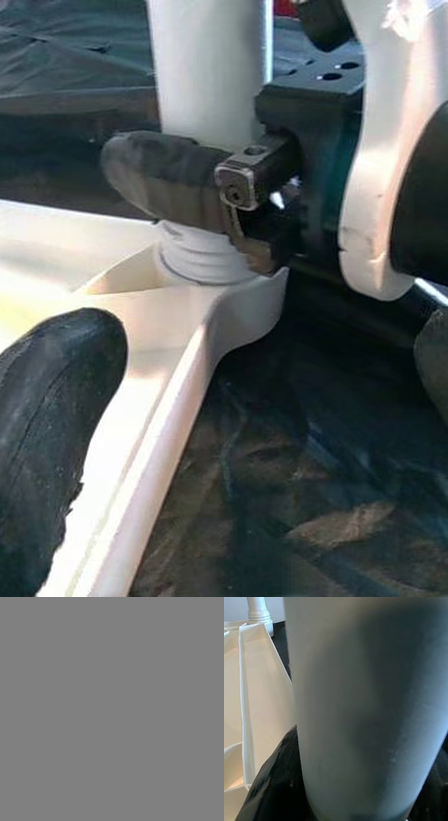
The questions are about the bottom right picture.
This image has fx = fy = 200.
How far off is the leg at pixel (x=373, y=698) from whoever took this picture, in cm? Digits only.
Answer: 4.9
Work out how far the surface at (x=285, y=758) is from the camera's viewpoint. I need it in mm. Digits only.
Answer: 64
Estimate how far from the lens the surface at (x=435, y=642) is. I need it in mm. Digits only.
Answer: 43
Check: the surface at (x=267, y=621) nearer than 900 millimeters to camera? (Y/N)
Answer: Y
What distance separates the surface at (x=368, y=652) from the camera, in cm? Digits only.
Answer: 4.4
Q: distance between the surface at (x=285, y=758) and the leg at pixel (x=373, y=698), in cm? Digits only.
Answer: 3.5
